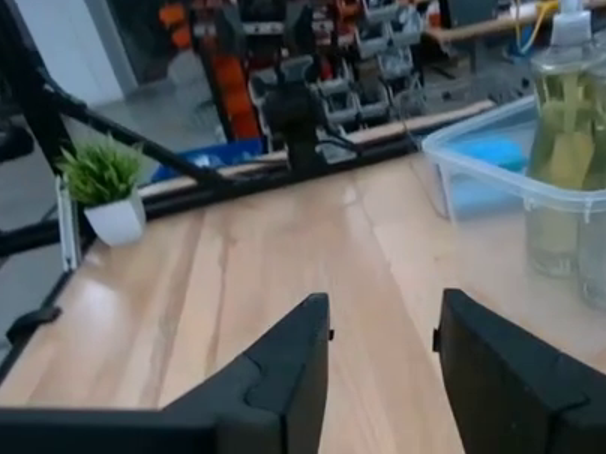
Operator: Measured from the camera, is point (60, 402) farther than point (219, 201)? Return a boolean.
Robot: False
Operator: What depth does the camera see point (134, 11) at? Roughly is fine.
Robot: Depth: 483 cm.
Operator: As seen in the photo, which lies farther from the camera: point (351, 277) or point (440, 86)?
Robot: I think point (440, 86).
Operator: Is point (339, 259) further back in the scene than point (348, 418)? Return a boolean.
Robot: True
